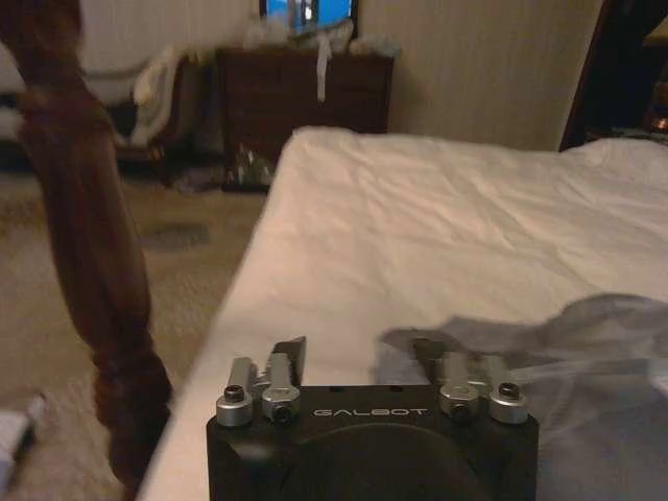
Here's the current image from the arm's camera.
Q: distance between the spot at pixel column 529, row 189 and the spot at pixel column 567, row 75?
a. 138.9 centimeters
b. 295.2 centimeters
b. 295.2 centimeters
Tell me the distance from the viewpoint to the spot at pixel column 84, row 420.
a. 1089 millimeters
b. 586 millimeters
a. 1089 millimeters
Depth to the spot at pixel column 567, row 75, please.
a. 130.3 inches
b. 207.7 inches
a. 130.3 inches
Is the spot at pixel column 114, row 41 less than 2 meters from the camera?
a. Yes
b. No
b. No
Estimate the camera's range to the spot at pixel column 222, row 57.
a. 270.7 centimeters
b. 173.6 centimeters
a. 270.7 centimeters
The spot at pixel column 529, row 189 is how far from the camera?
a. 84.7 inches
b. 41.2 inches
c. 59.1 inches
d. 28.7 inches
b. 41.2 inches
